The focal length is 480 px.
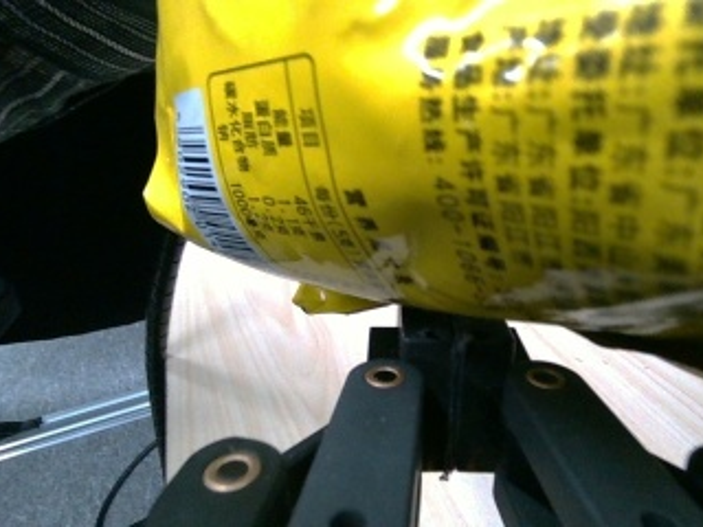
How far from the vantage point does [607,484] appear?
0.049 meters

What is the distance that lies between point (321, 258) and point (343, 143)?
0.066 feet

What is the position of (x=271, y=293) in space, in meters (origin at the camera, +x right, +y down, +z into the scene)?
(-0.051, 0.019, 0.314)

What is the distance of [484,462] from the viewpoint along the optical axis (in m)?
0.078

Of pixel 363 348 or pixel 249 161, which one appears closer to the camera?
pixel 249 161

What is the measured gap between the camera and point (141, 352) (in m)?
1.275

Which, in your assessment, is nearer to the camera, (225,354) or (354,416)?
(354,416)

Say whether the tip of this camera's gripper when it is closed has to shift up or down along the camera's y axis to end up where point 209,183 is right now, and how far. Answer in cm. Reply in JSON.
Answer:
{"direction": "up", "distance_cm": 2.0}

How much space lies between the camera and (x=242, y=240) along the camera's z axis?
0.238 feet

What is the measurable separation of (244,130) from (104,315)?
1.170 metres

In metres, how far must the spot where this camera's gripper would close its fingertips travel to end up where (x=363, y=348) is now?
0.152

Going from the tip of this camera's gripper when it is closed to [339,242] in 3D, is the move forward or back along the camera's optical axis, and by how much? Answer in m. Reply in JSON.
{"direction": "back", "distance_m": 0.034}

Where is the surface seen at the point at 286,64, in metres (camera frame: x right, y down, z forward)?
(-0.009, -0.028, 0.068)

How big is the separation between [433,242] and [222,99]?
1.36 inches

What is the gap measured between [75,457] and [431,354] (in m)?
1.179

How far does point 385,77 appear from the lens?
0.061m

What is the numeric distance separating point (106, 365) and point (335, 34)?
1.371 m

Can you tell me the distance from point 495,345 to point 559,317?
0.012 metres

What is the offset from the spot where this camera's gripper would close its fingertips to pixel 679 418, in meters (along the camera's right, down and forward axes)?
(0.125, 0.059, 0.084)

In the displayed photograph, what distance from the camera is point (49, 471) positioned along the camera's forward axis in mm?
1008

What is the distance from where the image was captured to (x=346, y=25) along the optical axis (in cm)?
6.3

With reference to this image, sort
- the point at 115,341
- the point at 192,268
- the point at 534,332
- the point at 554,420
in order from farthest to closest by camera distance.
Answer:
the point at 115,341 → the point at 192,268 → the point at 534,332 → the point at 554,420

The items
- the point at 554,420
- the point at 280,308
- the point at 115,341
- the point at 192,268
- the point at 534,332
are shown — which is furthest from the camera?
the point at 115,341

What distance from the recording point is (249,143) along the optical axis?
0.204 feet

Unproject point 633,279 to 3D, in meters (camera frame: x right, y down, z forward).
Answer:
(0.036, 0.002, 0.058)

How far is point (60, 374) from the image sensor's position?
1.251 m
